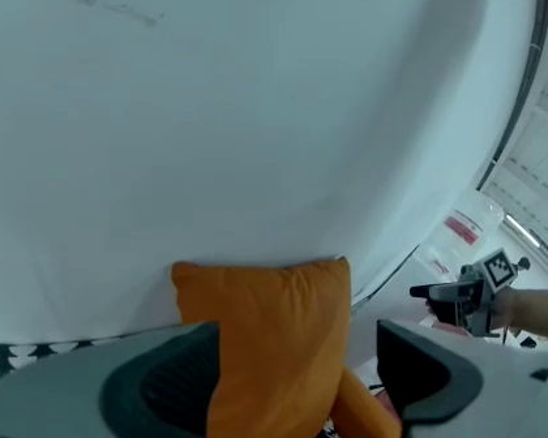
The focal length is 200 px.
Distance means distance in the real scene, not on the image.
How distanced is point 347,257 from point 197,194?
485 millimetres

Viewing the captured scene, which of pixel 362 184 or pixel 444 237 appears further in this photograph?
pixel 444 237

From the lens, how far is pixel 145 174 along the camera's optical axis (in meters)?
0.149

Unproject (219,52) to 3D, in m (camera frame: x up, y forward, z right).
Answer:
(0.122, 0.121, -0.042)

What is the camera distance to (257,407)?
0.233 metres

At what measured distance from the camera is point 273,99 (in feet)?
0.547

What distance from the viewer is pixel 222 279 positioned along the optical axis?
236 millimetres

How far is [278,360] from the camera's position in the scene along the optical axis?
25.1 cm

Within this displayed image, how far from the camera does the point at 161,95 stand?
122mm

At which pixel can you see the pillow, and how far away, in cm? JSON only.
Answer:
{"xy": [270, 352], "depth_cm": 24.5}

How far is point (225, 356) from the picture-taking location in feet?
0.716

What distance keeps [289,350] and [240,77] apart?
0.338m

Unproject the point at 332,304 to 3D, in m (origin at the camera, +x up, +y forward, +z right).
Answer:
(-0.165, 0.347, 0.109)

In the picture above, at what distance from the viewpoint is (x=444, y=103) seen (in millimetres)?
312

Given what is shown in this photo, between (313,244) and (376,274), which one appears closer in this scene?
(313,244)

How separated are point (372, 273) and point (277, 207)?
0.961m

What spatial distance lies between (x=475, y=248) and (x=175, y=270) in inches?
46.48
